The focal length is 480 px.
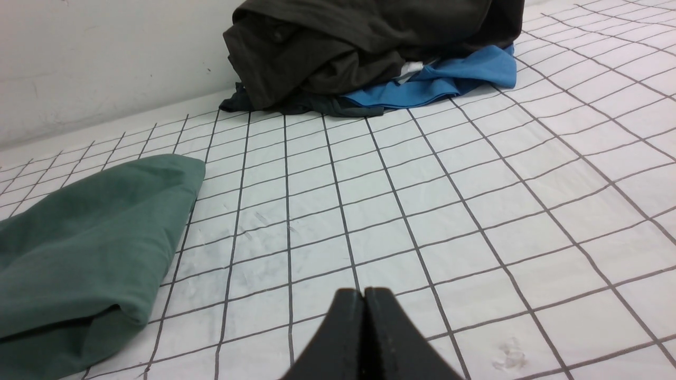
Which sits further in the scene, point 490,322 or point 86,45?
point 86,45

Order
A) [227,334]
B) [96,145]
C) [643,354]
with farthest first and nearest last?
1. [96,145]
2. [227,334]
3. [643,354]

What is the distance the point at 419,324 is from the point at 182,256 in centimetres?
22.7

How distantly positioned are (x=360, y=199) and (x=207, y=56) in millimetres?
444

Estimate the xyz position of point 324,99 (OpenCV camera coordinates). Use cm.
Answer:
(-2.9, -12.1, 58.3)

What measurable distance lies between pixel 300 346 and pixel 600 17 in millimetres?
585

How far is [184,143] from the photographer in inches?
24.61

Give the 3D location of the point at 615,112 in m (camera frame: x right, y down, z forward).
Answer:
(0.240, -0.077, 0.432)

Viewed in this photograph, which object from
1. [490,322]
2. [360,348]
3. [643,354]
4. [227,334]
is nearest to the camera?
[360,348]

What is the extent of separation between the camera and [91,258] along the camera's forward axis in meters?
0.352

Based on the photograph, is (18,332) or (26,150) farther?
(26,150)

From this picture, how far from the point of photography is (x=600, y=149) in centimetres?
39.2

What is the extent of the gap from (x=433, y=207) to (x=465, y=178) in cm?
4.5

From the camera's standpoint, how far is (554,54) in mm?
569

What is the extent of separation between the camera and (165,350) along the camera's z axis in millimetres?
332

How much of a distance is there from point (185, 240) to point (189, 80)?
1.308 feet

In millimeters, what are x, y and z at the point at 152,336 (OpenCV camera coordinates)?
(-141, 99, 346)

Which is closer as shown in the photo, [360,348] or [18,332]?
[360,348]

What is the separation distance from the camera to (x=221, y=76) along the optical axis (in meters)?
0.753

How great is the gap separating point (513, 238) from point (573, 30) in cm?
41.2

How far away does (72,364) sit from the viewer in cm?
33.0

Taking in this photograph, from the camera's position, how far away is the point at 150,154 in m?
0.623

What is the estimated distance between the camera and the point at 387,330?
92 mm
